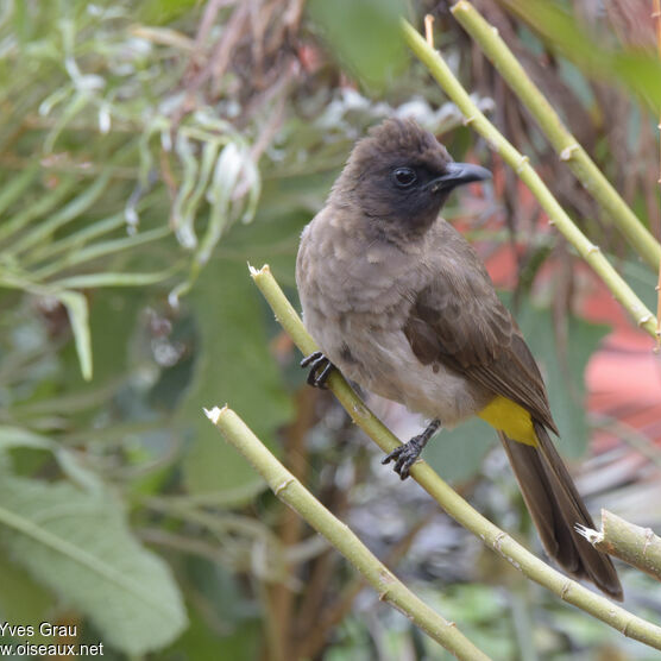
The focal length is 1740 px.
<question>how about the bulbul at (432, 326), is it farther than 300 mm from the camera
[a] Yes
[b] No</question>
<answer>a</answer>
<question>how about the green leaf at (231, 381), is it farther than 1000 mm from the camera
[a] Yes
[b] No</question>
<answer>b</answer>
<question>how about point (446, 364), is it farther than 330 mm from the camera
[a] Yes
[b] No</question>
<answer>a</answer>
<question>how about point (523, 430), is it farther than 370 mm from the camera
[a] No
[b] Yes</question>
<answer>b</answer>
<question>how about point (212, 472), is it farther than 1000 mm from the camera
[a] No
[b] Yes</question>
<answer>a</answer>
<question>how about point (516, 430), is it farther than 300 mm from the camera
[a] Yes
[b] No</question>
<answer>a</answer>
